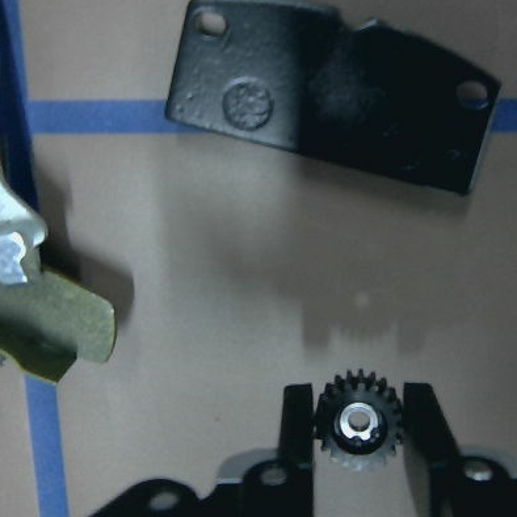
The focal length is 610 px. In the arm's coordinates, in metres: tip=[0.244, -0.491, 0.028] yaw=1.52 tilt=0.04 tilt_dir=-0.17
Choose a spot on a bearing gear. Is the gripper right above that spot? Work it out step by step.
Bearing gear: pixel (357, 411)
Going straight down, the gripper lands at: (357, 422)
Gap right in the picture ≈ -0.001 m
Gap up in the picture ≈ 0.009 m
Picture right, in the arm's axes = (cos(yaw), sin(yaw)) = (cos(1.52), sin(1.52)) = (0.051, 0.999)
Picture up, in the arm's axes = (-sin(yaw), cos(yaw)) = (-0.999, 0.051)
Move = gap right × picture right + gap up × picture up = -0.001 × (0.051, 0.999) + 0.009 × (-0.999, 0.051) = (-0.009, -0.001) m
Target = tip + move = (0.244, -0.491) + (-0.009, -0.001) = (0.235, -0.492) m
Length of the move = √((-0.009)² + (-0.001)²) = 0.009 m
Lined up (within 0.02 m)? 0.009 < 0.02, so yes
